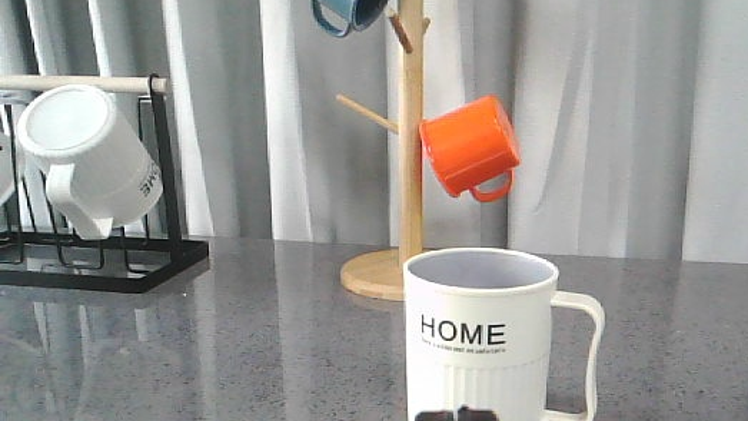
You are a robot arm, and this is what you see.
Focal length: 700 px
<question>need width of the white mug located at (103, 182)
In cm, please. No need to be exact. Digits only.</question>
<answer>8</answer>
